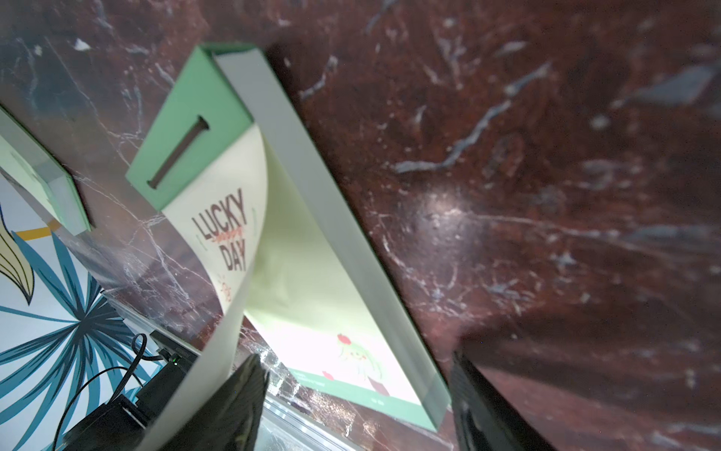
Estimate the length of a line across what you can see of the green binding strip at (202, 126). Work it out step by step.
Real size ≈ 2.4 cm
Edges: (163, 105), (231, 143)
Size in pixels = √((231 − 163)² + (143 − 105)²) = 78 px
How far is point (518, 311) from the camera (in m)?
0.076
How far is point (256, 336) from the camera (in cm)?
20.1
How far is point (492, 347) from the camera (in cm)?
8.8
